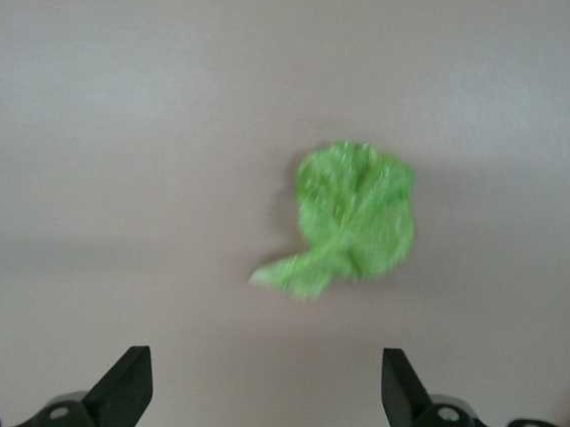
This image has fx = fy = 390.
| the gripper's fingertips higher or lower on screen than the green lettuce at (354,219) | Lower. |
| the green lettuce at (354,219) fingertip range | 0.21 m. |
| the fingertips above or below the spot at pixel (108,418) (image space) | Above. |
